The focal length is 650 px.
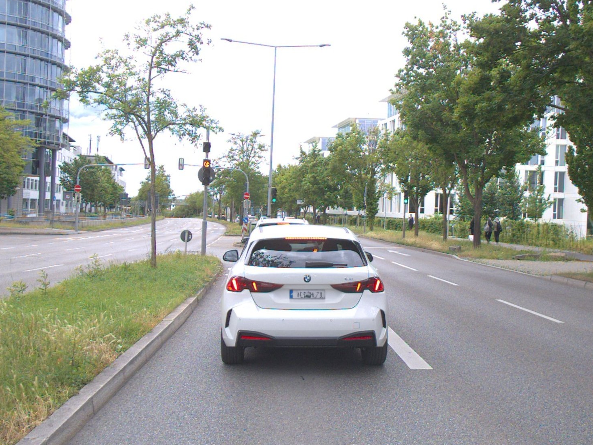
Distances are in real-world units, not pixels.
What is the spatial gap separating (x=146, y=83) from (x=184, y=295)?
238 inches

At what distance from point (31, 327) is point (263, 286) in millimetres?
2440

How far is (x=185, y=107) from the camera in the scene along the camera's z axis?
1546cm

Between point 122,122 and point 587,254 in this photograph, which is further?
point 587,254

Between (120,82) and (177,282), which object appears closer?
(177,282)

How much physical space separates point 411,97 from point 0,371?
93.9ft

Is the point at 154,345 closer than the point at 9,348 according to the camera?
No

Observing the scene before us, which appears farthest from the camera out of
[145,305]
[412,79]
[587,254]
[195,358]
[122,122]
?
[412,79]

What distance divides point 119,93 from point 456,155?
2228cm

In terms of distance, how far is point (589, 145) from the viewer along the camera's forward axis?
33.3 metres

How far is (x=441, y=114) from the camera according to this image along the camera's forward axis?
33.5m

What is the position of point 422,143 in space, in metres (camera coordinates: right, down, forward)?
(6.84, -4.09, 35.23)

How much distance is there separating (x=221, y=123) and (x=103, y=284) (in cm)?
550

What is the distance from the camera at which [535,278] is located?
18.3m

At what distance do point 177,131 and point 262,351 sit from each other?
10837 millimetres

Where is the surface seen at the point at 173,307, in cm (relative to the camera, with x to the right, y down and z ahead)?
(-189, 124, 1006)

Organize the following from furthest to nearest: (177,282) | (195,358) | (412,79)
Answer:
1. (412,79)
2. (177,282)
3. (195,358)

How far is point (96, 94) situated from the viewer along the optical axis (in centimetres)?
1571

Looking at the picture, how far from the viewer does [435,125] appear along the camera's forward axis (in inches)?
1316

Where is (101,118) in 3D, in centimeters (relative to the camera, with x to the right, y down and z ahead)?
(-430, -219, 1435)

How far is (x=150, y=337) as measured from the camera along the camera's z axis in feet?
25.2

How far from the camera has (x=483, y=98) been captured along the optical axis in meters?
19.4

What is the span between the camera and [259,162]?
7947 centimetres
